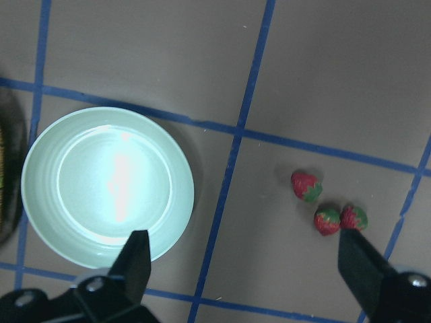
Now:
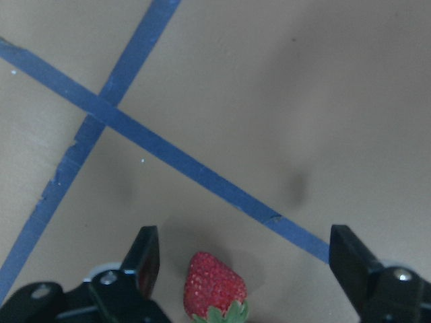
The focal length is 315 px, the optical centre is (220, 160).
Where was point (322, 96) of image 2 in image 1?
[316, 94]
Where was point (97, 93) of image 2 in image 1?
[235, 126]
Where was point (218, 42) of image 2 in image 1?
[272, 91]
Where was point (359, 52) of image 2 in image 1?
[323, 74]
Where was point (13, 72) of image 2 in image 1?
[204, 130]
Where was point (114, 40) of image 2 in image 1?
[236, 105]
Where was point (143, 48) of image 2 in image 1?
[247, 103]
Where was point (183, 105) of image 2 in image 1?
[268, 117]
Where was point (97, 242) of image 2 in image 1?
[251, 186]
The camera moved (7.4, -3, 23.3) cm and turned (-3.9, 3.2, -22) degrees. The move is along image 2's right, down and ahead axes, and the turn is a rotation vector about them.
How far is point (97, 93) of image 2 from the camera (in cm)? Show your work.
In image 1: (235, 126)
Lens distortion: small
With the camera's turn undone = (235, 126) rotated by (3.9, -3.2, 22) degrees = (234, 110)
Disparity in x = 234 - 97 = 137 px
Pixels from centre = 234 - 220 = 14 px
Depth = (focal length * move right - pixels from centre * move ahead) / disparity = (315 * 7.4 - 14 * 23.3) / 137 = (2331 - 326.2) / 137 = 2004.8 / 137 = 14.6 cm
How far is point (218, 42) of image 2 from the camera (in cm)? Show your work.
In image 1: (272, 91)
Lens distortion: small
With the camera's turn undone = (272, 91) rotated by (3.9, -3.2, 22) degrees = (281, 91)
Disparity in x = 281 - 218 = 63 px
Pixels from centre = 281 - 220 = 61 px
Depth = (focal length * move right - pixels from centre * move ahead) / disparity = (315 * 7.4 - 61 * 23.3) / 63 = (2331 - 1421.3) / 63 = 909.7 / 63 = 14.4 cm
